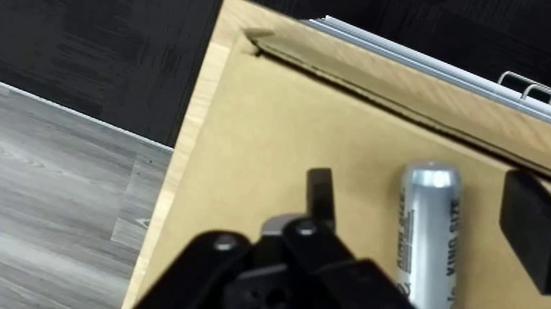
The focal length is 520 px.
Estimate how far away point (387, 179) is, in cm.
18.9
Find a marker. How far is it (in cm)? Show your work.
Position in the image: (432, 231)
Opposite edges: (399, 236), (456, 239)
Size in pixels = √((456 - 399)² + (239 - 236)²) = 57 px
Physical size ≈ 1.9 cm
Depth = focal length × physical size / size in pixels = 520 × 1.9 / 57 = 17.3 cm
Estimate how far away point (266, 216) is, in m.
0.19
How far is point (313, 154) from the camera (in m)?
0.19
